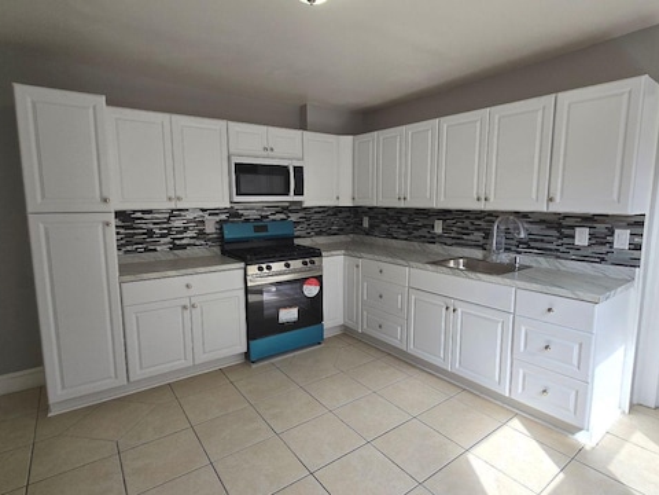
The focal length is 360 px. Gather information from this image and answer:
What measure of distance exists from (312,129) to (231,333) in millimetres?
2221

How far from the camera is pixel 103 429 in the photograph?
2273 millimetres

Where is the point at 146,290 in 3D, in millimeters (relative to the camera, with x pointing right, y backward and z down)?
(-1302, -2611, 308)

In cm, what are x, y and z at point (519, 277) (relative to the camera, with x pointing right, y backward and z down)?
(126, -233, 19)

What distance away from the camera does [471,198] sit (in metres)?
2.75

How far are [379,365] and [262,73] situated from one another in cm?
257

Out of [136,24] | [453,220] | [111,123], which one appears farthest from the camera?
[453,220]

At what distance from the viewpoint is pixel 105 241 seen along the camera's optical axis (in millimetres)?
2424

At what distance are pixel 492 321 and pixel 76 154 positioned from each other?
2.89 m

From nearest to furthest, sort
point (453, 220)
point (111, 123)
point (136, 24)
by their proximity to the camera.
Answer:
point (136, 24) < point (111, 123) < point (453, 220)

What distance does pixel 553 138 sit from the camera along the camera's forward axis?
2252 millimetres

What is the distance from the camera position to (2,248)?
262 cm

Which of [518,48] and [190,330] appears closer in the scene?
[518,48]

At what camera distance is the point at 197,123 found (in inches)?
117

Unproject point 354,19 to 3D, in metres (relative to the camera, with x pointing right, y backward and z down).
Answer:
(0.15, -2.03, -1.29)

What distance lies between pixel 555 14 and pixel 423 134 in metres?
1.26

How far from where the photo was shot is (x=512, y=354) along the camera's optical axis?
2300 mm

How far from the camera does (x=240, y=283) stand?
3.00 metres

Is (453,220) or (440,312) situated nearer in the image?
(440,312)

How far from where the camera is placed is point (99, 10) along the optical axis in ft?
6.42

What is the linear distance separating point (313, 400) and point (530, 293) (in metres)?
1.61

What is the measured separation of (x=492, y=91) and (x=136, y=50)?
266cm
